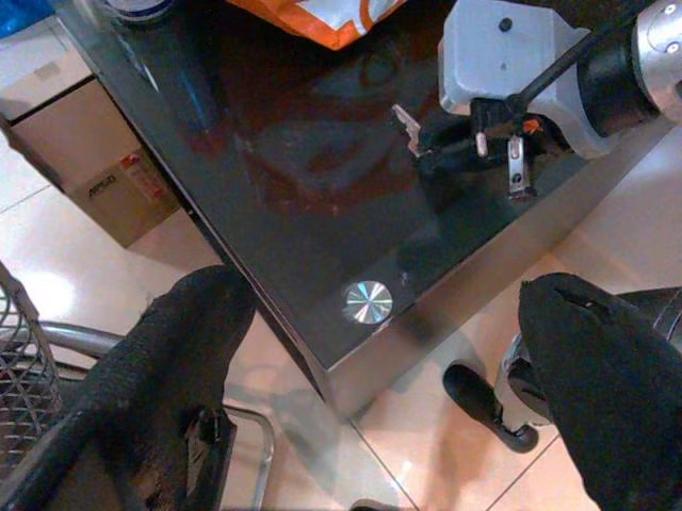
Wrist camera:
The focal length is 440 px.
Estimate the real-world distance between the spot at 207,186 and the spot at 301,431. Reply in plain English.
I'd say 54.7 cm.
Compute the depth of the spot at 335,260 in camera coordinates. Reply in plain English.
It's 29.5 cm away.
Tell me the distance from the viewpoint to the spot at 207,186. Reply in plain English.
Estimated at 32.7 cm.
When you look at this picture and think about how far things are from the camera, which would you say is nearer, the spot at 522,46 or the spot at 301,431? Reply in plain English.
It's the spot at 522,46.
camera distance: the spot at 125,51 less than the spot at 573,51? (yes/no)
no
camera to the spot at 134,18 distance pls
Reply in plain English.
It's 39.0 cm away.
Let me check the distance from the spot at 522,46 to the spot at 335,260. Reply in plain English.
~16.9 cm
